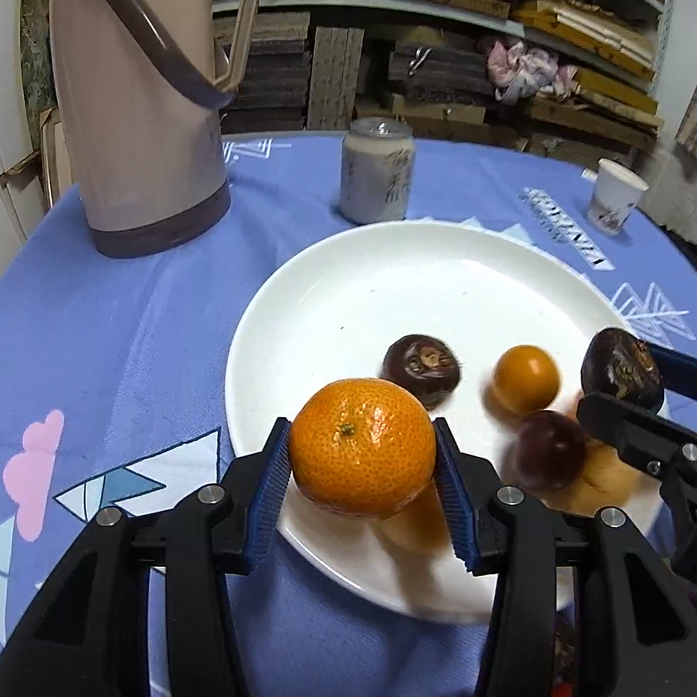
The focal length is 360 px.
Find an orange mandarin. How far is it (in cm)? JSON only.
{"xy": [362, 447], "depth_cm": 9.4}
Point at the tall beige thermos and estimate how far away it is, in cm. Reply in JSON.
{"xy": [139, 90], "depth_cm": 17.7}
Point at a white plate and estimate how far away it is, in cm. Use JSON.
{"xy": [361, 265], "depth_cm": 24.3}
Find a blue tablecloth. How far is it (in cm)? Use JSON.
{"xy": [98, 318], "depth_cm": 22.1}
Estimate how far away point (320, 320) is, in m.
0.217
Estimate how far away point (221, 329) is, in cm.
22.3
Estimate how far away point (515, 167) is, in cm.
47.3
